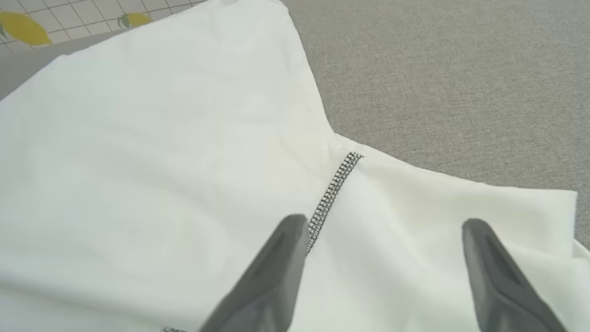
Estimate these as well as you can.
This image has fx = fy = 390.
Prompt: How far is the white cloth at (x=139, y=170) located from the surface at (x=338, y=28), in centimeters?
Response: Roughly 20.1 cm.

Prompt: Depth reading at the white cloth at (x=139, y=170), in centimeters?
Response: Depth: 24.6 cm.

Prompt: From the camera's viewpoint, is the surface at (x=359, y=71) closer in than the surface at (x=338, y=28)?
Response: Yes.

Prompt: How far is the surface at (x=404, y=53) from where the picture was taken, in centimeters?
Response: Approximately 29.8 cm.

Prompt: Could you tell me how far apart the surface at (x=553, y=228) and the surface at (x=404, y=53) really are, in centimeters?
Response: I get 18.2 cm.

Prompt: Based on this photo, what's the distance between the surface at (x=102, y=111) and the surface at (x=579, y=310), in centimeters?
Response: Around 29.7 cm, point to point.

